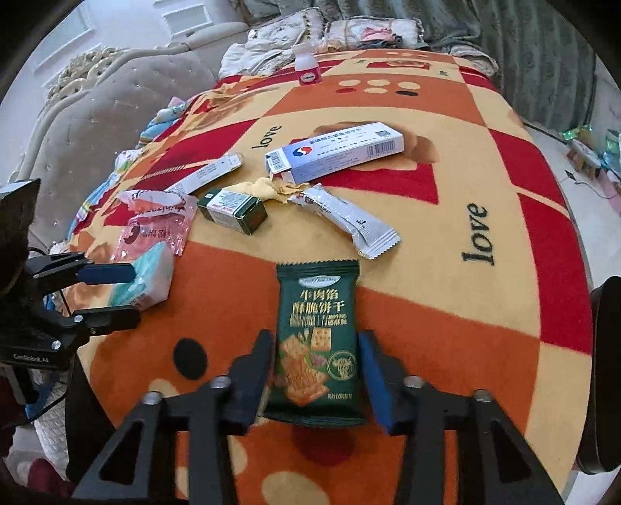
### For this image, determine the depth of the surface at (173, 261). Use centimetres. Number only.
18.4

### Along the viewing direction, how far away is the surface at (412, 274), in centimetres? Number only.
13.6

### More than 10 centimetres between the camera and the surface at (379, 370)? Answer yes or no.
No

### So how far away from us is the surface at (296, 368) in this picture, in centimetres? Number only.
11.0

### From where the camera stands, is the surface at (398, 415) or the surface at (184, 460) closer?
surface at (398, 415)

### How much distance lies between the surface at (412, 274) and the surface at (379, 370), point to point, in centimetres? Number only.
7.2

